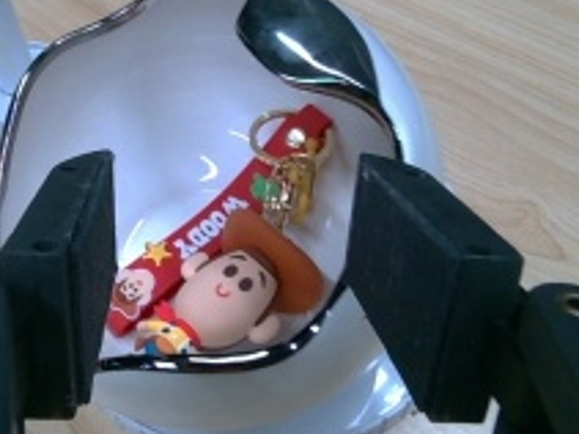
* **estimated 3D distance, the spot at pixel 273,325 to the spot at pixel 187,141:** 7 cm
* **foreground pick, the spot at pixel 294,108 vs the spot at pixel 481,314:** the spot at pixel 481,314
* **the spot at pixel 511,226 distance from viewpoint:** 26 cm
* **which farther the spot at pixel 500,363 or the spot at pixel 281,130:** the spot at pixel 281,130
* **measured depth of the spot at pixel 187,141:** 22 cm
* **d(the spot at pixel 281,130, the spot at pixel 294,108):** 1 cm
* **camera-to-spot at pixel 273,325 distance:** 20 cm
